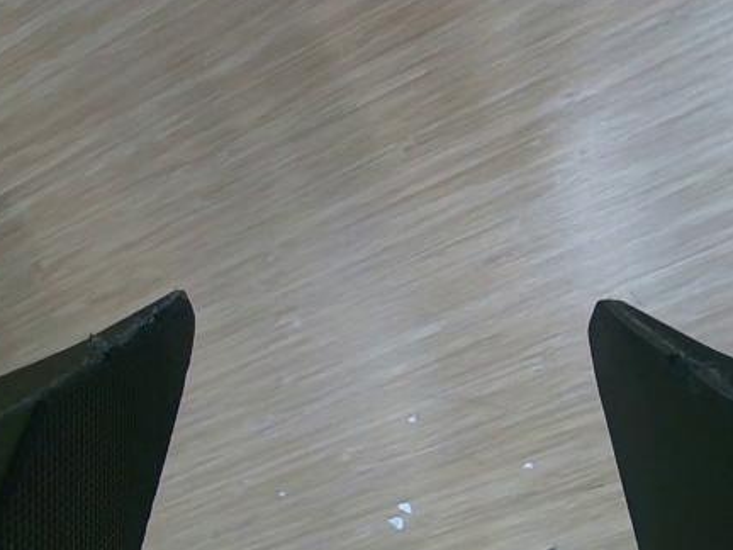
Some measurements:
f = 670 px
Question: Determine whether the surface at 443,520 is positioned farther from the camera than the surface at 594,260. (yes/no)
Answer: Yes

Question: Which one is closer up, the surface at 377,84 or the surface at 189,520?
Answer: The surface at 377,84

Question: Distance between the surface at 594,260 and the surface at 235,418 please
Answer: About 7.4 inches

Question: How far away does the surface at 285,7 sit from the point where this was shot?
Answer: About 10.3 inches

